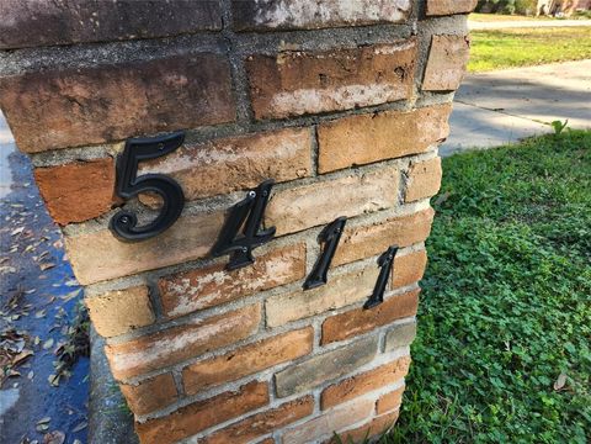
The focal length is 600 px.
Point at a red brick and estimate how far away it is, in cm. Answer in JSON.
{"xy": [330, 79], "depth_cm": 65.1}
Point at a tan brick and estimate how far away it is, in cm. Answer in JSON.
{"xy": [237, 162], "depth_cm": 64.6}
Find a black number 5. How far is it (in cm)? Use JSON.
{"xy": [147, 185], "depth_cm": 60.0}
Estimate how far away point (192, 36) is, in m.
0.570
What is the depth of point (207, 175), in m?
0.635
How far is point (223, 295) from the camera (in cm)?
71.8
